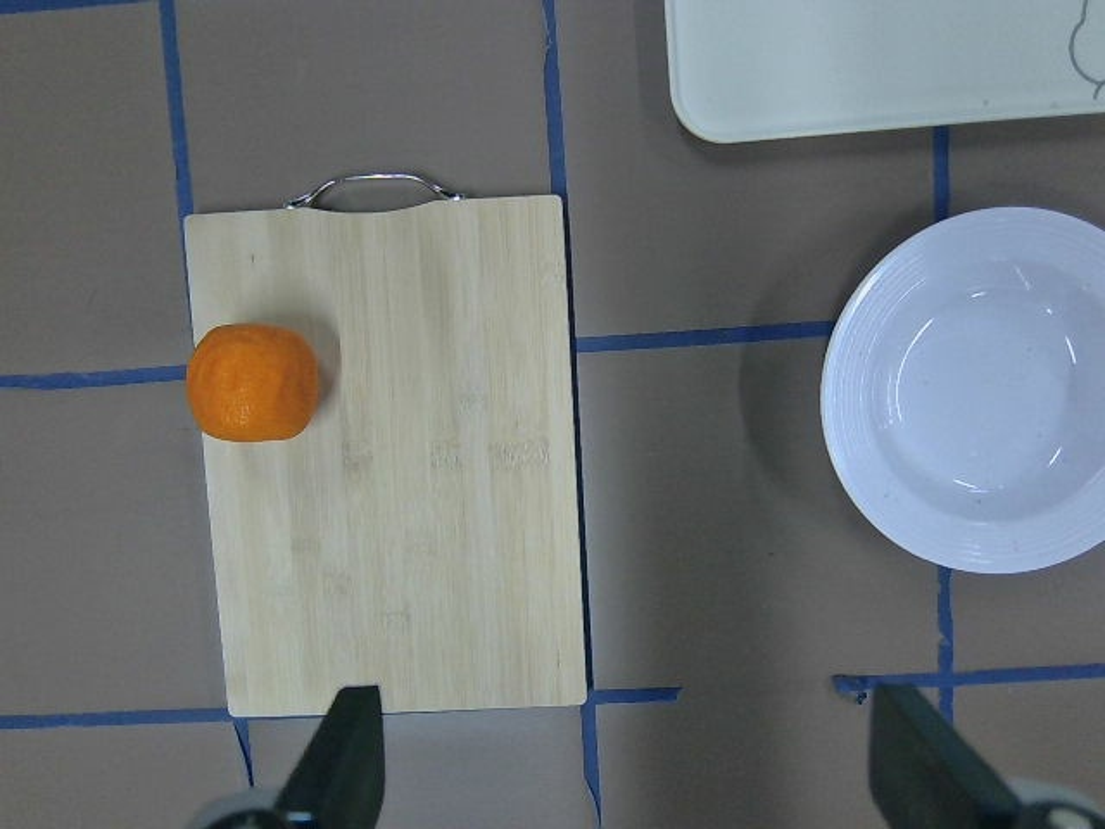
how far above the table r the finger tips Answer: 36.8 cm
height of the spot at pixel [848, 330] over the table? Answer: 3.2 cm
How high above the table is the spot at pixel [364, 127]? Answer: 0.0 cm
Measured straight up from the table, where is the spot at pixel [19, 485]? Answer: 0.0 cm
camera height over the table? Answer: 52.3 cm
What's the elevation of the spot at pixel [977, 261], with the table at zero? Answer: 2.5 cm
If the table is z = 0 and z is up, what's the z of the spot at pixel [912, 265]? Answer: 3.0 cm
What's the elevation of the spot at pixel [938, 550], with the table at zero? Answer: 2.9 cm
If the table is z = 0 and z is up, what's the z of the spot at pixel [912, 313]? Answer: 2.0 cm
